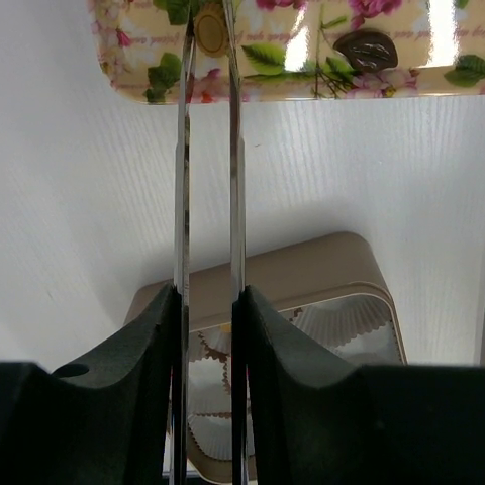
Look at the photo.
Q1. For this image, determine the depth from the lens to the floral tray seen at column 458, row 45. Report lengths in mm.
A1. The floral tray seen at column 458, row 45 sits about 196 mm away.

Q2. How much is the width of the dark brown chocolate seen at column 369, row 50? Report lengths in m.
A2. The dark brown chocolate seen at column 369, row 50: about 0.023 m.

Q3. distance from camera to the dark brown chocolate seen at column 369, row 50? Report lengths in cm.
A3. The depth is 19.3 cm.

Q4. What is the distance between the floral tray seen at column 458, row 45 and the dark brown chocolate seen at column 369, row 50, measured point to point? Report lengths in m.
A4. Just about 0.046 m.

